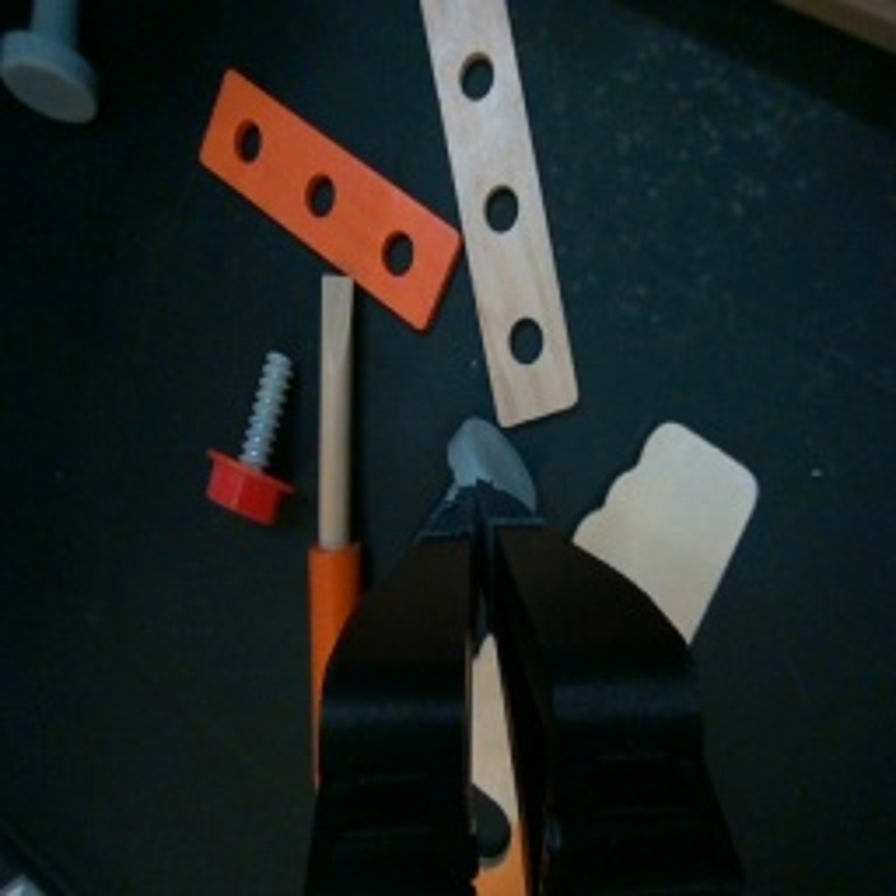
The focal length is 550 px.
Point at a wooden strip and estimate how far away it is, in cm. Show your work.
Position in the image: (491, 141)
Opposite edges: (463, 214), (539, 200)
Size in pixels = √((539 − 463)² + (214 − 200)²) = 77 px
Real size ≈ 2.8 cm
Distance = focal length × real size / size in pixels = 550 × 2.8 / 77 = 20.0 cm
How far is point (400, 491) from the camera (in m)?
0.220
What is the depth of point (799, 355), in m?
0.179
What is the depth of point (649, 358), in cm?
19.2
